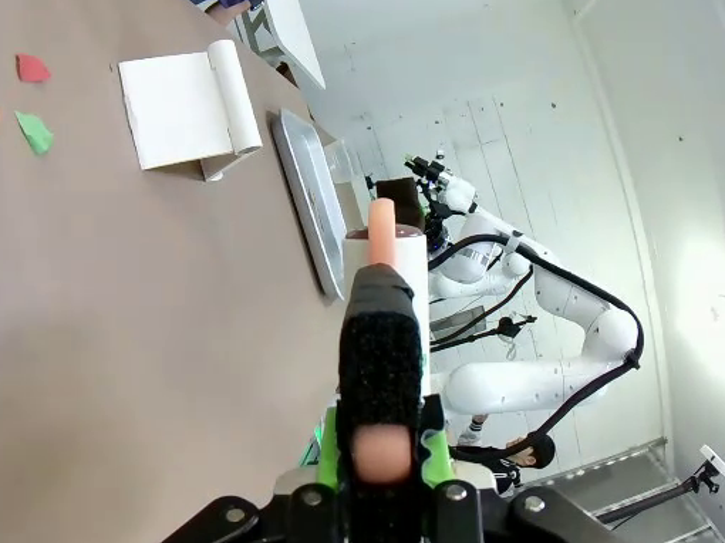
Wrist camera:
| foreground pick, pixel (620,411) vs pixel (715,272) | Pixel (715,272). |
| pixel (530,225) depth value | 4.1 m. |
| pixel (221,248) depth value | 0.6 m. |
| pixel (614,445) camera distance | 4.1 m. |
